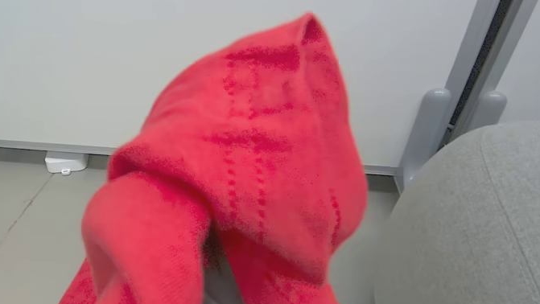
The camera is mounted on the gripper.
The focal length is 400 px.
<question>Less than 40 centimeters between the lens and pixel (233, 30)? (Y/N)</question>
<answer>N</answer>
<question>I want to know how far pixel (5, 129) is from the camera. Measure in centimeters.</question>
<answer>approx. 76.7 centimeters</answer>
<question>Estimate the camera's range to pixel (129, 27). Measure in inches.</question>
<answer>approx. 25.0 inches</answer>
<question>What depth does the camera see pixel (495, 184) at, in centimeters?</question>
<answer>approx. 36.3 centimeters</answer>
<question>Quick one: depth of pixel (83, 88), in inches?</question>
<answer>approx. 27.7 inches</answer>
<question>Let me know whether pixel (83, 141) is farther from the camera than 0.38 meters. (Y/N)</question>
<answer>Y</answer>
